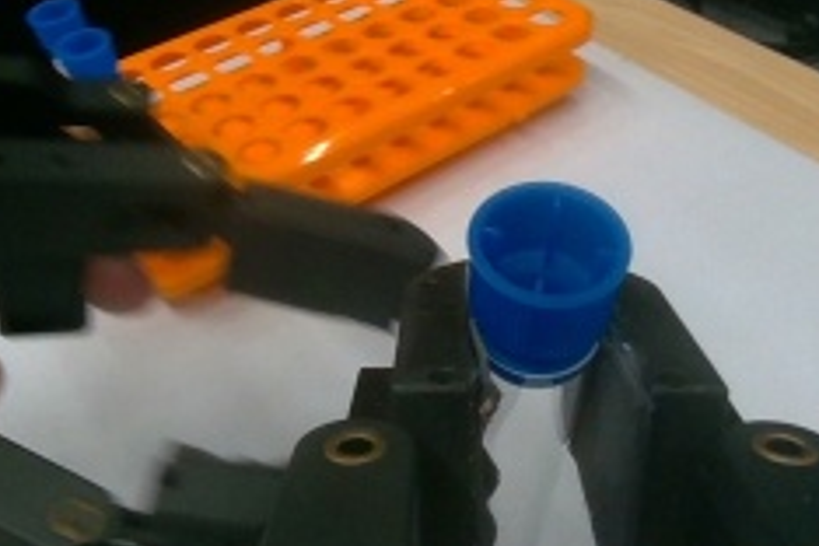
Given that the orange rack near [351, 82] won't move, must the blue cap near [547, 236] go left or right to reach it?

Left.

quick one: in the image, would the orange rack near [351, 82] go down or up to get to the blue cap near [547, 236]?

Down.

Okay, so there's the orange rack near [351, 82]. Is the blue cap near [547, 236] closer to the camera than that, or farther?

Closer.

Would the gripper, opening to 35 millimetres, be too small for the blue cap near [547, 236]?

No.

